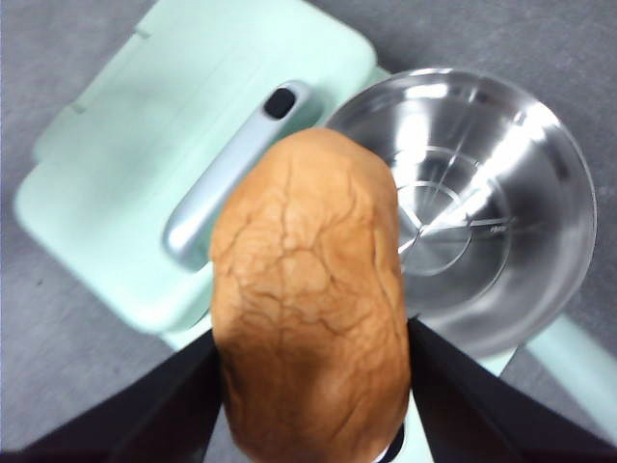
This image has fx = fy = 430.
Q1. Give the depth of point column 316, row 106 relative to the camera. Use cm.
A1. The distance from the camera to point column 316, row 106 is 28.6 centimeters.

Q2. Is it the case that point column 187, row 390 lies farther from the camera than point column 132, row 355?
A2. No.

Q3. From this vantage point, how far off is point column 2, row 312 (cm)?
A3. From the lens, point column 2, row 312 is about 39.4 centimeters away.

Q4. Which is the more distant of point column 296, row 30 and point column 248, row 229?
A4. Seen from the camera, of point column 296, row 30 and point column 248, row 229 the further one is point column 296, row 30.

